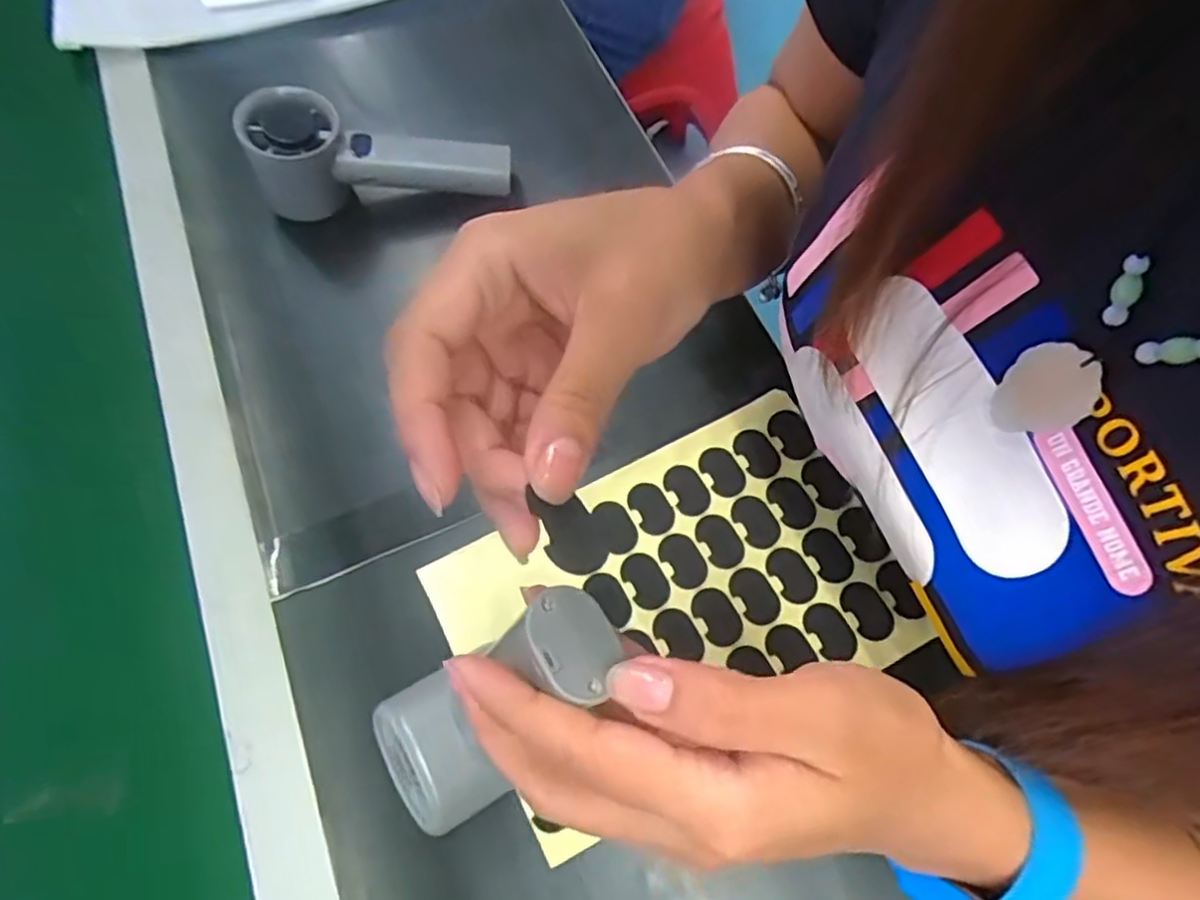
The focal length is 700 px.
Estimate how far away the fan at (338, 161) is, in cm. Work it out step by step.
Endpoints: (244, 154), (511, 154)
Real size ≈ 16.8 cm
Size in the image = 511 − 244 = 267 px
Distance from the camera = focal length × real size / size in the image = 700 × 16.8 / 267 = 44.0 cm
